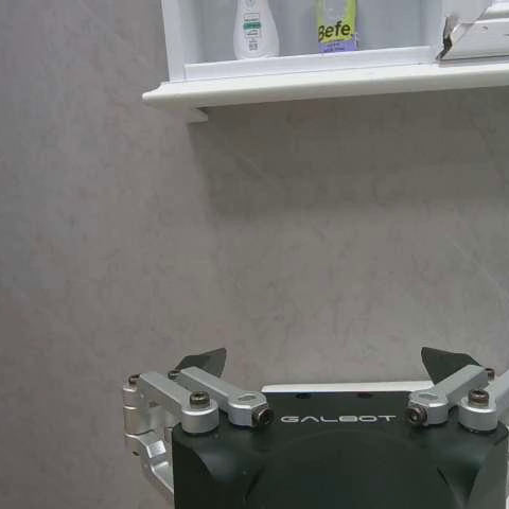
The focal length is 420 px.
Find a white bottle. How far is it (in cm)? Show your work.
Position in the image: (255, 36)
Edges: (234, 29), (276, 29)
Apparent size = 276 - 234 = 42 px
Physical size ≈ 3.0 cm
Depth = focal length * physical size / apparent size = 420 * 3.0 / 42 = 30.0 cm
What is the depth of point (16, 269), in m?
0.406
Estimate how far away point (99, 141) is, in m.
0.379
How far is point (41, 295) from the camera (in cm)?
40.9
